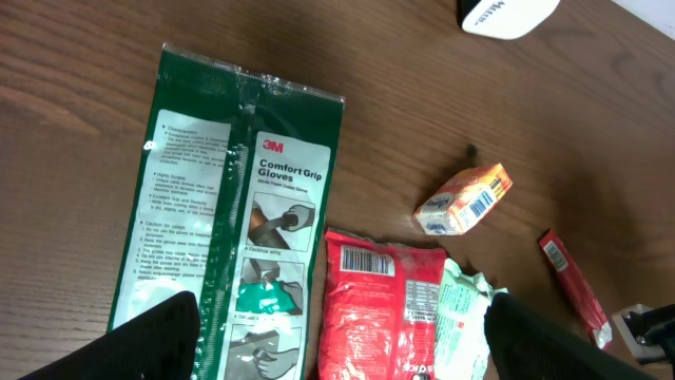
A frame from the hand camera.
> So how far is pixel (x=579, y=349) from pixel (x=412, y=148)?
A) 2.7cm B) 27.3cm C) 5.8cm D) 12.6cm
B
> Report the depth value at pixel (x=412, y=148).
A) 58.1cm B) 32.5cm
B
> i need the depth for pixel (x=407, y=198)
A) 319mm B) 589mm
A
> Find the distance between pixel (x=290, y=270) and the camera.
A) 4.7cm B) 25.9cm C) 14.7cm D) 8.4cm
B
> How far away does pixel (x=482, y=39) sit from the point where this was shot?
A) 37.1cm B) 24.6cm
A
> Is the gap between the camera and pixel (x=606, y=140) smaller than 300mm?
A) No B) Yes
A
